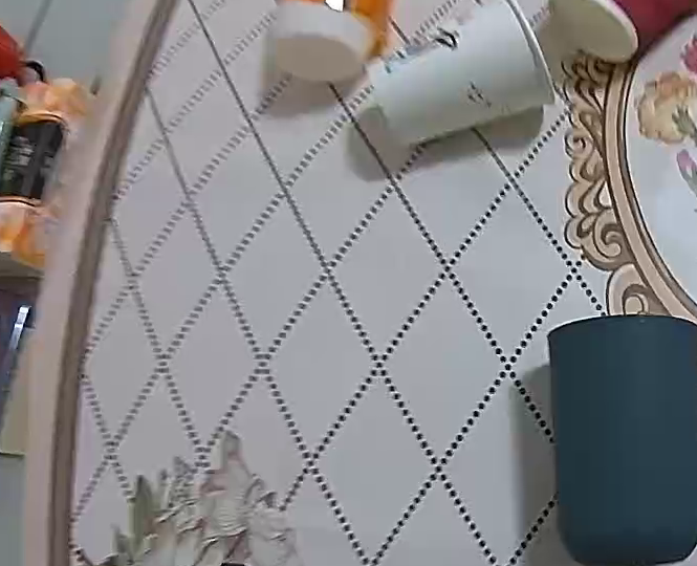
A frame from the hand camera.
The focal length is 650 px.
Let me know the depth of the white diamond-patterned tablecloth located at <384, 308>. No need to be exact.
0.35 m.
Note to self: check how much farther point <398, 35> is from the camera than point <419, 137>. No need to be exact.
0.06 m.
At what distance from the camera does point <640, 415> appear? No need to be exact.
0.23 m.
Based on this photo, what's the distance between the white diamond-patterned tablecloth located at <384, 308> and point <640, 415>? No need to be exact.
0.15 m.
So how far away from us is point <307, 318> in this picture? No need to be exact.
0.36 m.
